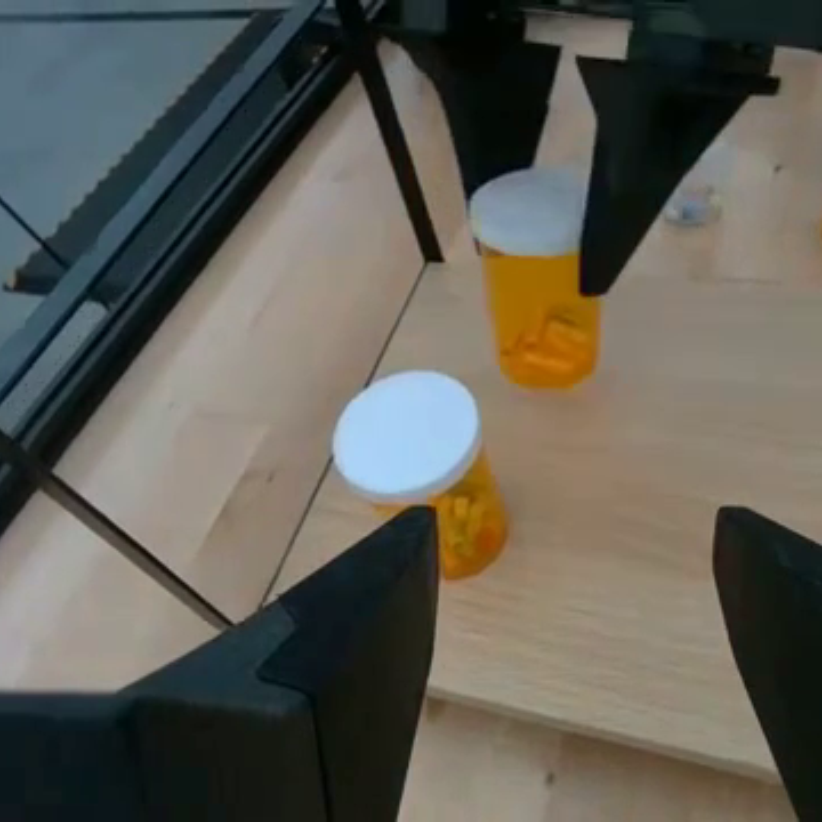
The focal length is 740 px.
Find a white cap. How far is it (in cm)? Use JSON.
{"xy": [405, 434], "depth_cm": 22.1}
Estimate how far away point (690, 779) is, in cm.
25.1
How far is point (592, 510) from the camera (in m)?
0.27
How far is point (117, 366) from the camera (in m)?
0.43
